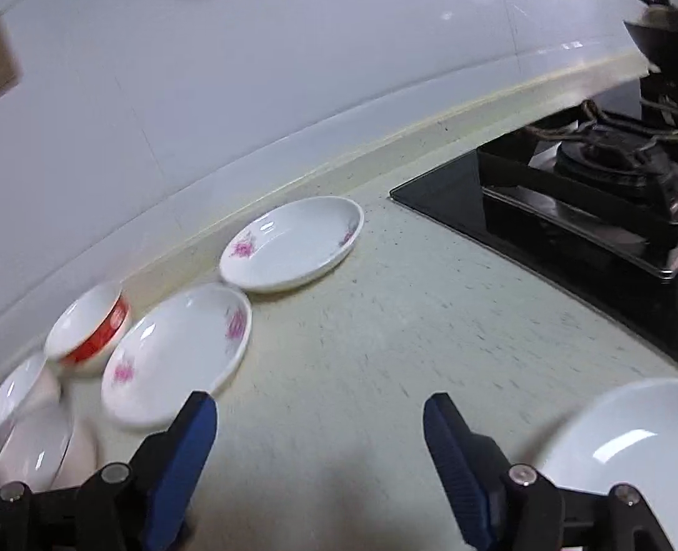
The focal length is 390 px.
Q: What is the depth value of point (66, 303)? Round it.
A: It's roughly 36 centimeters from the lens.
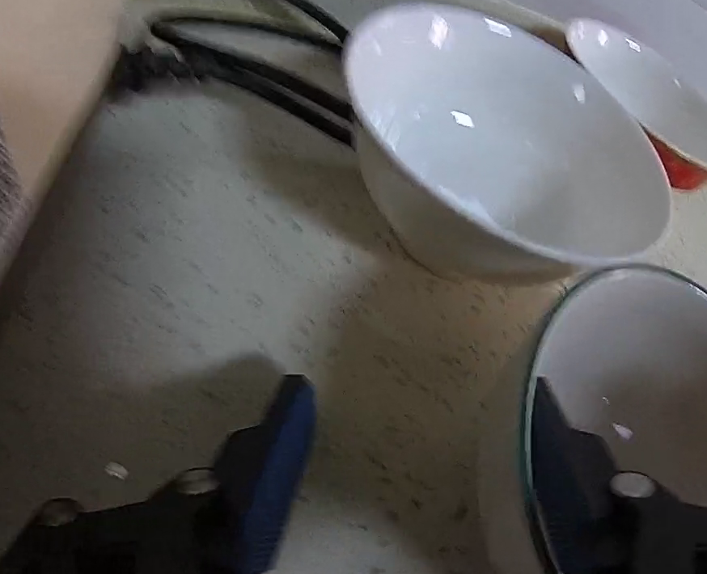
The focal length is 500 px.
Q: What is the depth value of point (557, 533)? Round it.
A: It's roughly 7 centimeters from the lens.
